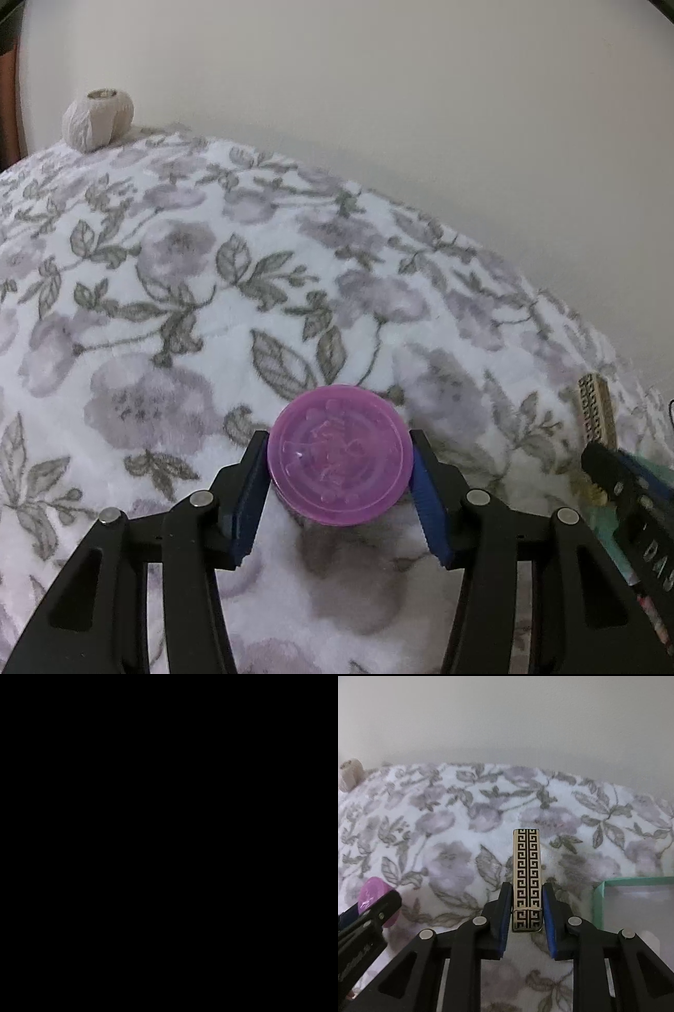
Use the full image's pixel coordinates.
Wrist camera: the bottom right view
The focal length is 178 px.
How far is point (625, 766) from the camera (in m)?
0.26
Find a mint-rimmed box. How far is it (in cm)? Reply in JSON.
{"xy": [662, 878], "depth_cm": 13.6}
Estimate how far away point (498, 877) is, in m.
0.18
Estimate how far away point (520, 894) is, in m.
0.12
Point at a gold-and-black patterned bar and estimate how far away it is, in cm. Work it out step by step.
Position in the image: (526, 874)
Opposite edges: (513, 880), (541, 880)
Span in pixels = 541 − 513 = 28 px
Actual span ≈ 2.0 cm
Distance = focal length × actual span / span in pixels = 178 × 2.0 / 28 = 12.7 cm
